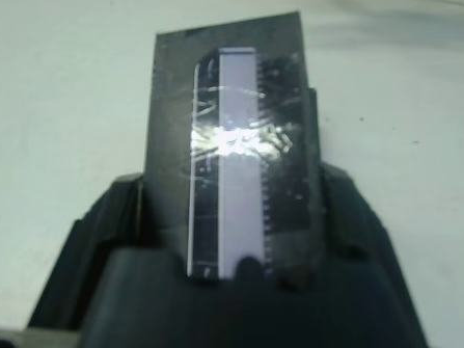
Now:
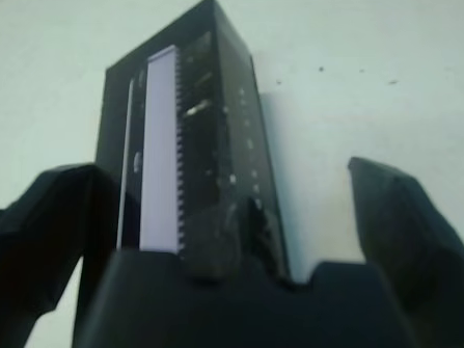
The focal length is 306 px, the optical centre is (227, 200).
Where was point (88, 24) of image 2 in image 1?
hidden
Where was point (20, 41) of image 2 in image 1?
[127, 53]
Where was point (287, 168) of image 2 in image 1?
hidden
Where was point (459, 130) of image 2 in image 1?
[456, 193]
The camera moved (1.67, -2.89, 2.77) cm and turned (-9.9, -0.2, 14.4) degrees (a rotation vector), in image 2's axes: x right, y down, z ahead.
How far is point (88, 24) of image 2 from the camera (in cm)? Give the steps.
Match in image 1: hidden, so can't triangulate
Depth ≈ 16.3 cm
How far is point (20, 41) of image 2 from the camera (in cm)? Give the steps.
Match in image 1: (127, 53)
Lens distortion: small
With the camera's turn undone = (127, 53) rotated by (9.9, 0.2, -14.4) degrees = (75, 16)
Shift in x = 75 - 20 = 55 px
Pixels from centre = 75 - 227 = -152 px
Depth = (focal length · move right - pixels from centre · move ahead) / shift = (306 · 1.67 - (-152) · 2.77) / 55 = (511.02 - (-421.04)) / 55 = 932.06 / 55 = 16.9 cm
